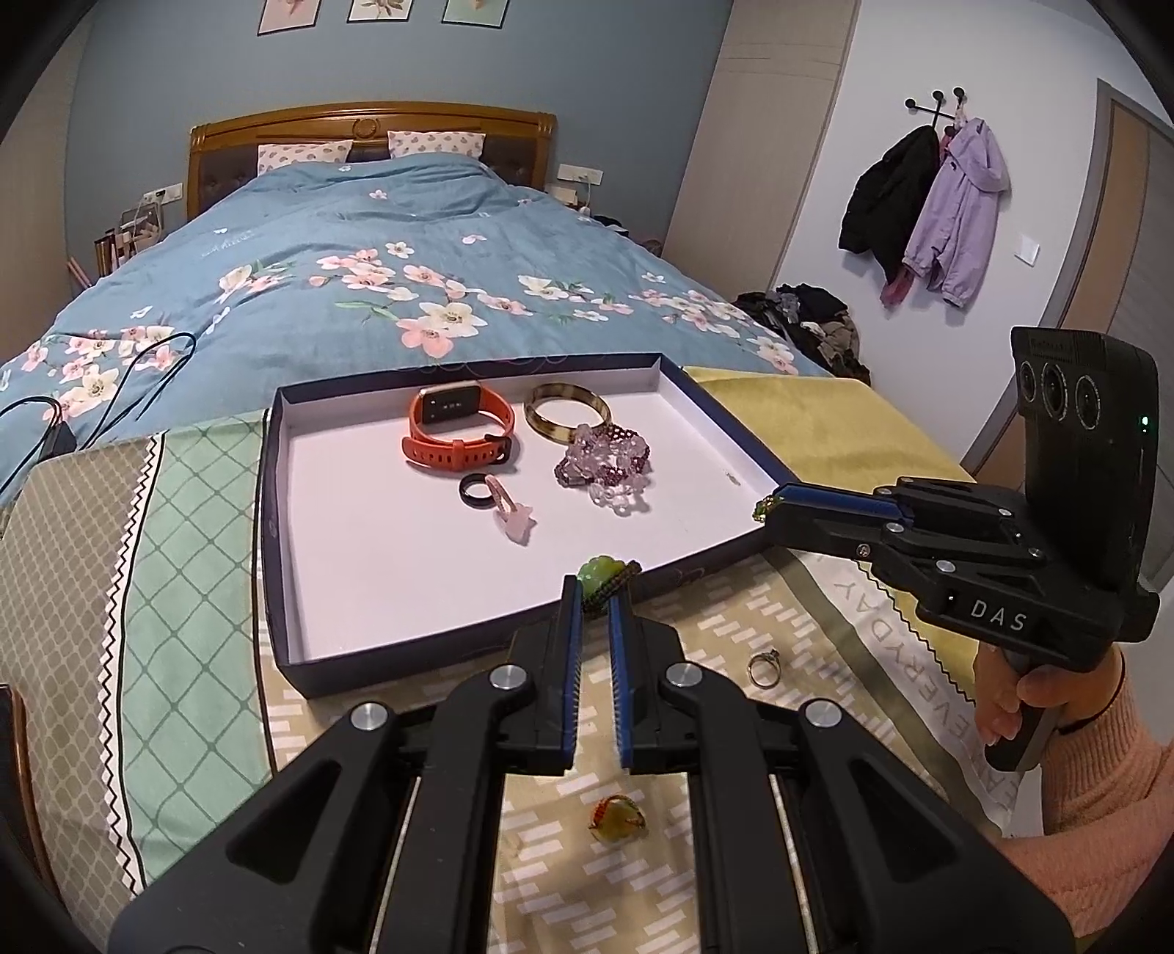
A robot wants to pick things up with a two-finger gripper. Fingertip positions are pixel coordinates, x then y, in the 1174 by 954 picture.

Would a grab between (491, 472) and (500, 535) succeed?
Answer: Yes

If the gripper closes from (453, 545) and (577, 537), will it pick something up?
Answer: No

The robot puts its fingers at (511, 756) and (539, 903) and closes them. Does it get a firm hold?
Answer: No

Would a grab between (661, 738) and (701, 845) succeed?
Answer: No

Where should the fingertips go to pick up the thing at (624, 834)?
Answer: [[594, 773], [629, 863]]

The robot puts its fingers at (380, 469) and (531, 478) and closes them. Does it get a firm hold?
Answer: No

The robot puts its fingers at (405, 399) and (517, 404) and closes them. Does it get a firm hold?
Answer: No

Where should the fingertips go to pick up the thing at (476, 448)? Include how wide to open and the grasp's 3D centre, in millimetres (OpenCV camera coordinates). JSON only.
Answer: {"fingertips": [[393, 430], [528, 435]], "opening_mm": 87, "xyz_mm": [-82, -25, 273]}

